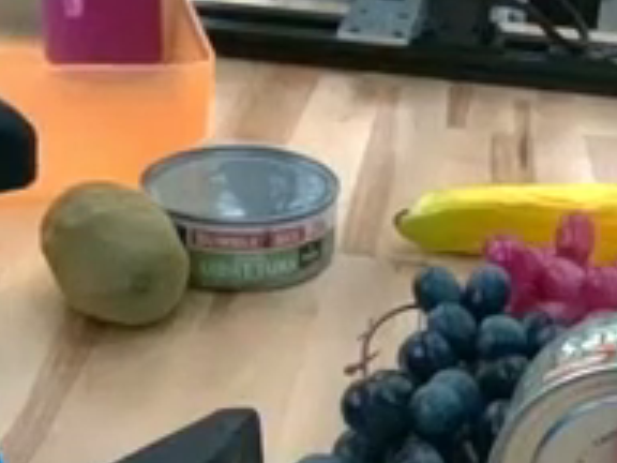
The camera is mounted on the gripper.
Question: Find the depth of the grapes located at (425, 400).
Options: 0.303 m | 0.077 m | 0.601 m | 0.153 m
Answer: 0.303 m

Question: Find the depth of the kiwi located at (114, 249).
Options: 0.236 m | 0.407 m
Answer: 0.407 m

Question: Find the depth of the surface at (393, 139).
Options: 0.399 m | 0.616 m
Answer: 0.616 m

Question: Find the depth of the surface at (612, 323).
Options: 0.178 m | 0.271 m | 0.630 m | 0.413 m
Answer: 0.271 m

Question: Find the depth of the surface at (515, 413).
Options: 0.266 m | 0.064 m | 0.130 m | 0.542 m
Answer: 0.266 m

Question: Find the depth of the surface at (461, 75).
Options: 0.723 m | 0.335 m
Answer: 0.723 m

